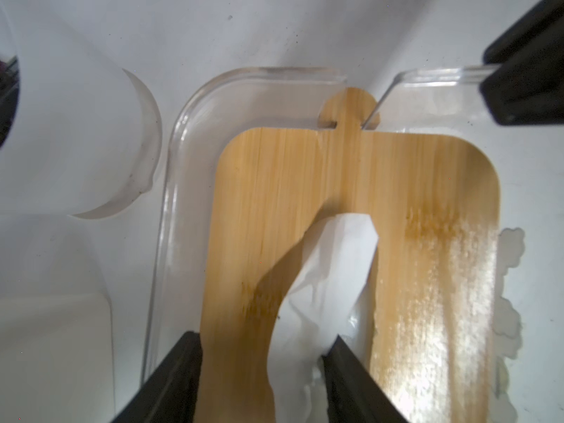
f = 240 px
range to the surface at (x=235, y=63) (centimetres)	18.8
the surface at (x=270, y=280) camera range (centimetres)	9.4
closer to viewer the surface at (x=343, y=187) vs the surface at (x=502, y=53)	surface at (x=502, y=53)
foreground pick, the surface at (x=20, y=171) vs the surface at (x=280, y=39)	surface at (x=20, y=171)
estimated 3D distance, the surface at (x=20, y=171) to the surface at (x=343, y=187) (centimetres)	13.9
the surface at (x=91, y=115) distance to camera (centimetres)	11.5
estimated 3D distance, the surface at (x=502, y=53) to the surface at (x=91, y=115) (centimetres)	16.6
